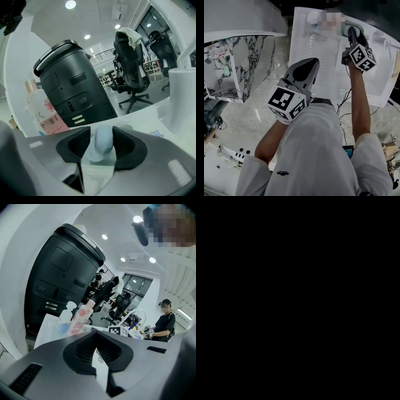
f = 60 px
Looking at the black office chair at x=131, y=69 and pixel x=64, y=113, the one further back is the black office chair at x=131, y=69.
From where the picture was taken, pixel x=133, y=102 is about 840 mm away.
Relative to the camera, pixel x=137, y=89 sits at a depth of 634 mm.
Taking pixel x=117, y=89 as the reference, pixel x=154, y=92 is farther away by 146 mm.
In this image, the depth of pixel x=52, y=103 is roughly 428 mm.
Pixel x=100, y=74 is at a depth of 5680 mm.
